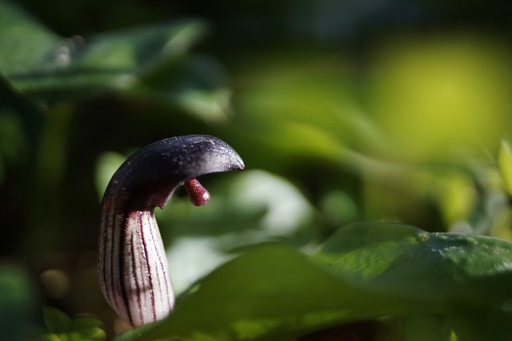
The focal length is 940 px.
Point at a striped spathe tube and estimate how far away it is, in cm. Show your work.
Pixel: (139, 225)
Edge pixels: (114, 309), (186, 136)
Size in the image = √((186 − 114)² + (309 − 136)²) = 187 px
True size ≈ 4.0 cm
Distance from the camera = focal length × true size ÷ size in the image = 940 × 4.0 ÷ 187 = 20.1 cm
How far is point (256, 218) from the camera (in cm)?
28.1
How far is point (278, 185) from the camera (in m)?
0.296
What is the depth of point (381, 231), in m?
0.204
